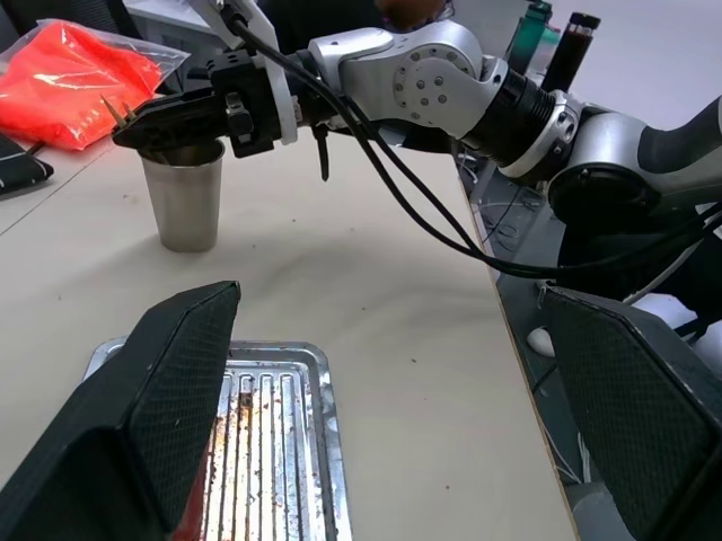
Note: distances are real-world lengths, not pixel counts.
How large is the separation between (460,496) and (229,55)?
303mm

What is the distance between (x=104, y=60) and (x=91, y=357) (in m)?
0.462

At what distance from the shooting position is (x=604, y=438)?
0.252 feet

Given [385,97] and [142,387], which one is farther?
[385,97]

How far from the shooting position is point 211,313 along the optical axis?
0.083 m

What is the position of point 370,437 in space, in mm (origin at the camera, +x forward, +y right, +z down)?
(260, 10, 97)

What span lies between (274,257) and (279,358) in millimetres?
123

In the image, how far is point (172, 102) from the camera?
0.294 m

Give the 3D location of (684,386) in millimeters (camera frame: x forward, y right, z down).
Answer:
(62, 47, 16)

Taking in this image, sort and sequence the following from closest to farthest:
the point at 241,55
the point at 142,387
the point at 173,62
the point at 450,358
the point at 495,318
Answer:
the point at 142,387 → the point at 241,55 → the point at 450,358 → the point at 495,318 → the point at 173,62

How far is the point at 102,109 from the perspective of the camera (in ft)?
1.598

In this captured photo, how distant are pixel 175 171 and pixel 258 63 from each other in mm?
93

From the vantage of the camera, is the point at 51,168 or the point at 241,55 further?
the point at 51,168

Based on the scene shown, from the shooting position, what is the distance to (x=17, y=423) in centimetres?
22.5

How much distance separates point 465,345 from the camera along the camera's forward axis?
0.343 m

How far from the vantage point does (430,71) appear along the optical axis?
0.291 meters

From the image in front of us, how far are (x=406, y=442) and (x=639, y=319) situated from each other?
210mm

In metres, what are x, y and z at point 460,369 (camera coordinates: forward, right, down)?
(0.322, 0.078, 0.070)

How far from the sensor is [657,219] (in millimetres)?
304

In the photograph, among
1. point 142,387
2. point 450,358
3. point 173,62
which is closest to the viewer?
point 142,387

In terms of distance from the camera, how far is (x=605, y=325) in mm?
78

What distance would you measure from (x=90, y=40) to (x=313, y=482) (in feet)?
1.964
